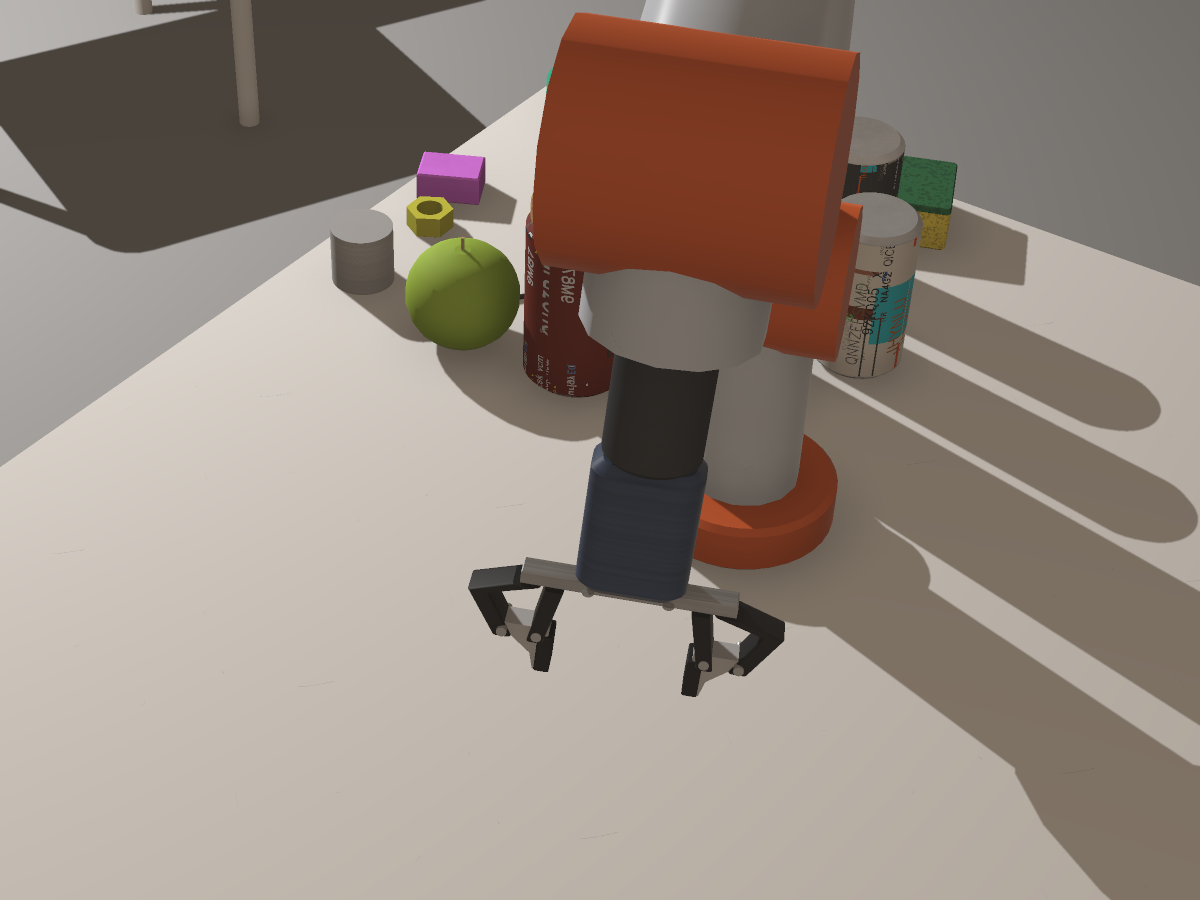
In this image, the depth of the can at [879, 287] is roughly 4.7 ft.
The 3D distance between the can at [879, 287] and the block at [451, 177] comes to 1.3 ft.
Seen from the camera, the cylinder at [362, 251] lies at a depth of 5.0 ft.
In terms of distance to the camera, between the block at [451, 177] and the spot at pixel [165, 538] the larger belongs to the block at [451, 177].
Between the nut at [429, 216] and the spot at pixel [725, 433], the lens is nearest to the spot at pixel [725, 433].
